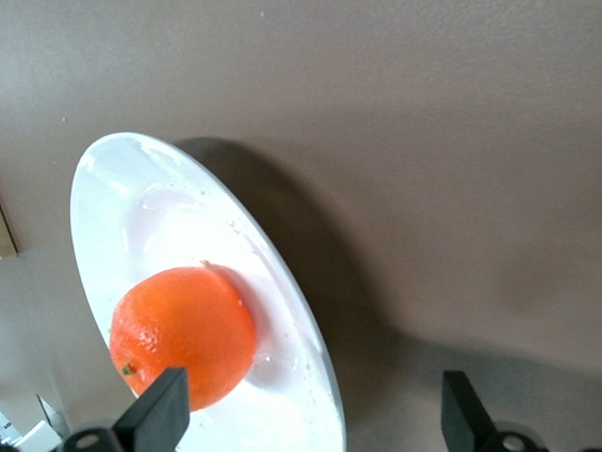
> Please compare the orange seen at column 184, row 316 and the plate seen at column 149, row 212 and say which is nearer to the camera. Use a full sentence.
Of the orange seen at column 184, row 316 and the plate seen at column 149, row 212, the one in front from the camera's view is the orange.
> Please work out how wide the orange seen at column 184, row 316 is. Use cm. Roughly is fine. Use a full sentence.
The breadth of the orange seen at column 184, row 316 is about 7 centimetres.
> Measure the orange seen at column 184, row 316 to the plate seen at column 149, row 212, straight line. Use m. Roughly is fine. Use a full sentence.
The distance of the orange seen at column 184, row 316 from the plate seen at column 149, row 212 is about 0.08 metres.
